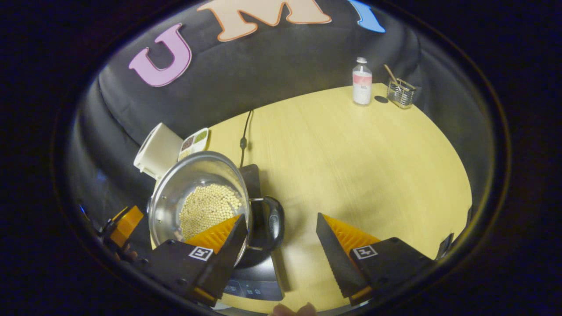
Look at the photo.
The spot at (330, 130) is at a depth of 0.358 metres.
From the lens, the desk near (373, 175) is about 0.252 metres away.
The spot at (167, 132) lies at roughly 0.431 metres from the camera.
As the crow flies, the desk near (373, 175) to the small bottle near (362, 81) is 0.303 metres.
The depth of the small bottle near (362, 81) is 0.295 metres.
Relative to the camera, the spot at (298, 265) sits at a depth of 0.189 metres.
